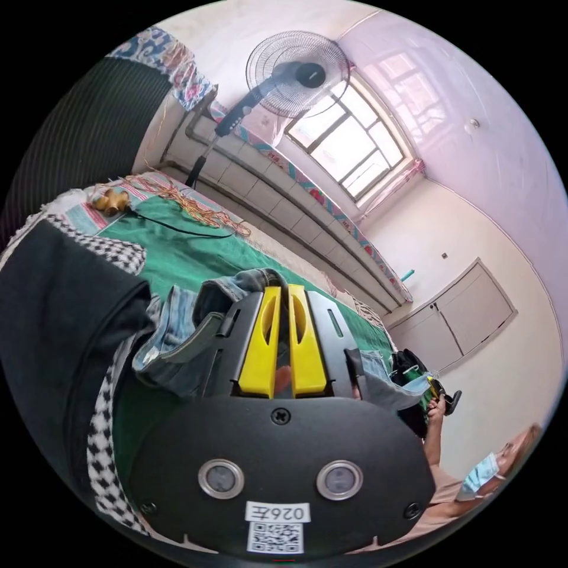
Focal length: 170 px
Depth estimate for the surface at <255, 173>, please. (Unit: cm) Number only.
127.7
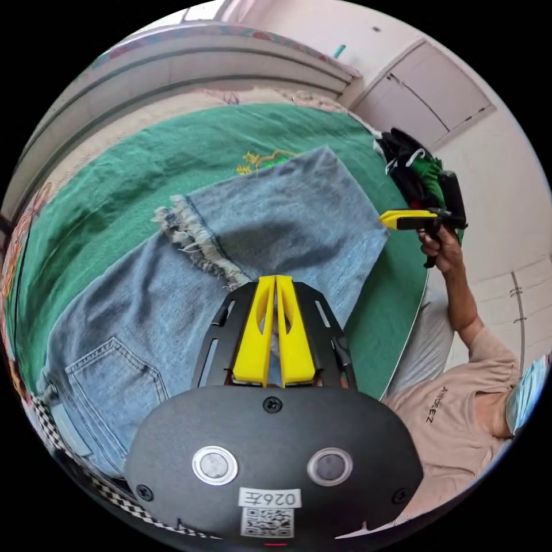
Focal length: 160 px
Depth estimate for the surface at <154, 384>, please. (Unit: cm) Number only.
19.3
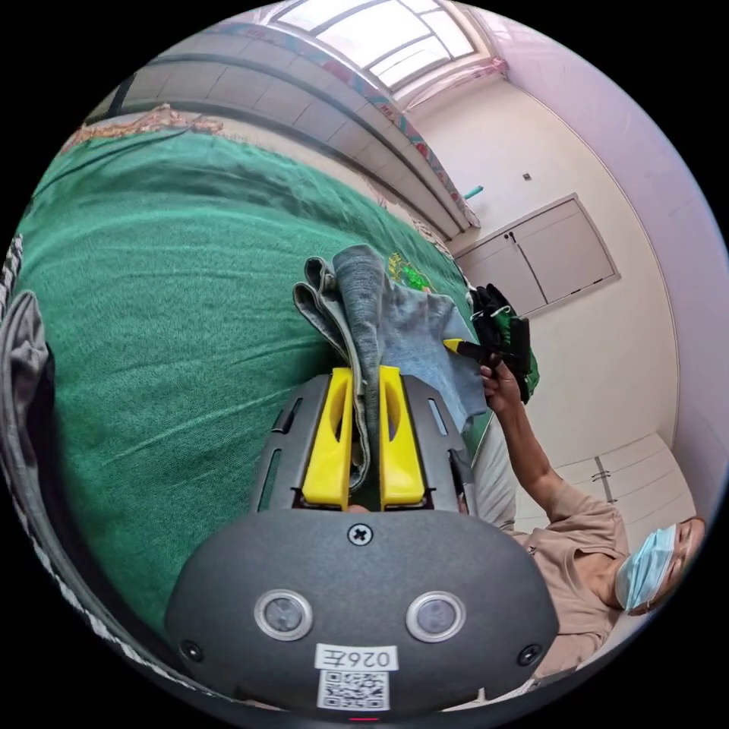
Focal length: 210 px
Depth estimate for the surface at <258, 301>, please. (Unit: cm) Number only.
26.6
